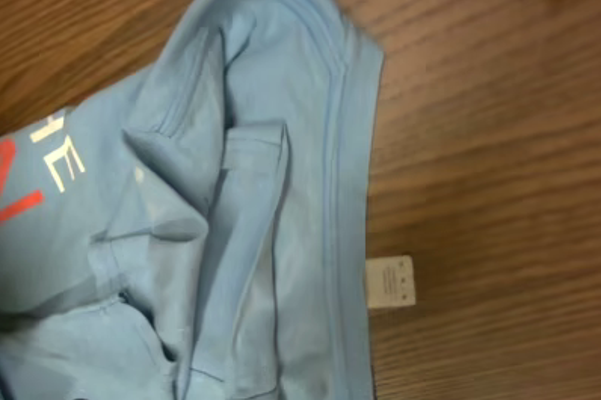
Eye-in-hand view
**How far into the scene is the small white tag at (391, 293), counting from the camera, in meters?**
0.254m.

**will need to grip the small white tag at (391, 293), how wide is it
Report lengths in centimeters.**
2.3cm.

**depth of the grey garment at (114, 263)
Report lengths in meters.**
0.280m.

